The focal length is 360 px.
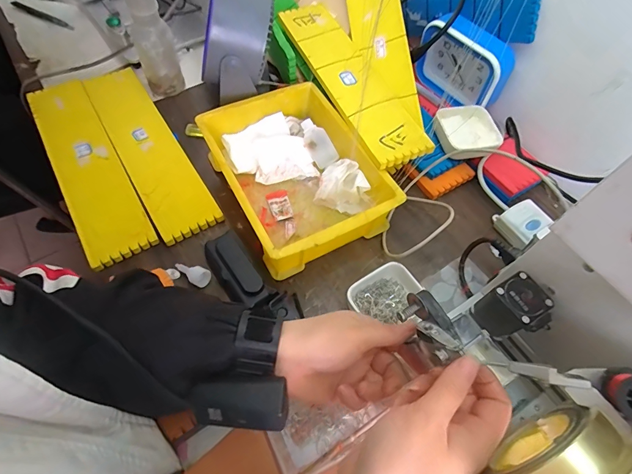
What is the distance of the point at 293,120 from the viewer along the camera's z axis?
53.7 cm

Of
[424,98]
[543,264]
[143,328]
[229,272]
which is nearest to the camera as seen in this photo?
[143,328]

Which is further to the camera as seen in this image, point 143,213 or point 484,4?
point 484,4

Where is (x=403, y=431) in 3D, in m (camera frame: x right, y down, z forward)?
(0.054, 0.122, 0.225)

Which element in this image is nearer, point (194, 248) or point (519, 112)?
point (194, 248)

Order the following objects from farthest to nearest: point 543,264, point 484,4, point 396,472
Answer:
point 484,4
point 543,264
point 396,472

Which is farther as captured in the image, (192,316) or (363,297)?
(363,297)

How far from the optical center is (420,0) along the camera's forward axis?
57.7 cm

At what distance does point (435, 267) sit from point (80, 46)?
748 mm

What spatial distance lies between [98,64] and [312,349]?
60.8 cm

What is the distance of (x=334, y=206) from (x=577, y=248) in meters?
0.287

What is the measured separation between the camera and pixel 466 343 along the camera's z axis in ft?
0.949

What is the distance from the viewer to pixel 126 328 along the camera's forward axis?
0.900ft

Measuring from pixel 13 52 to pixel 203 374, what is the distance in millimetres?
752

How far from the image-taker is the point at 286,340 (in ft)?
0.968

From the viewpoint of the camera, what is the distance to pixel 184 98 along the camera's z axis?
614 mm

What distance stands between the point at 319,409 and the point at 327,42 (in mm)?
524

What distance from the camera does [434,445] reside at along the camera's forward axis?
21.9 cm

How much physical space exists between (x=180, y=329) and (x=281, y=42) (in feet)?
1.534

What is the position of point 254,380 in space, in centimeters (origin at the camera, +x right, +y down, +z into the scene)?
(-4.6, 10.9, 27.3)

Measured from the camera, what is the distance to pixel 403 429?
22.7cm

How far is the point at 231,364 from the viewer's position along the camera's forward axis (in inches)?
11.18

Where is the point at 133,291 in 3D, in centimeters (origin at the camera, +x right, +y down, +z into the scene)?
(-15.4, 4.6, 30.5)
